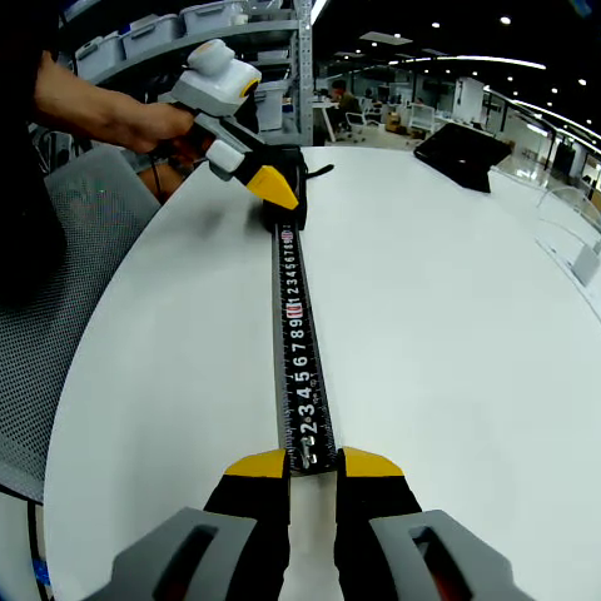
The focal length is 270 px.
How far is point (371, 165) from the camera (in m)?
0.436
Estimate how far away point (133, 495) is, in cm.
10.0
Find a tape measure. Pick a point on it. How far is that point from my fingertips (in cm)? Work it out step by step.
Where the fingertips would meet: at (322, 440), depth ≈ 12.5 cm
Tape measure: at (309, 445), depth ≈ 11.1 cm
Forward = object depth - fingertip depth = 11.1 - 12.5 = -1.4 cm
Right of the fingertips ≈ -0.6 cm
Down from the fingertips ≈ -0.5 cm
Straight-line distance = sqrt(forward^2 + right^2 + down^2) = sqrt((-1.4)^2 + (-0.6)^2 + (-0.5)^2) = 1.6 cm
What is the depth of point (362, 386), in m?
0.152
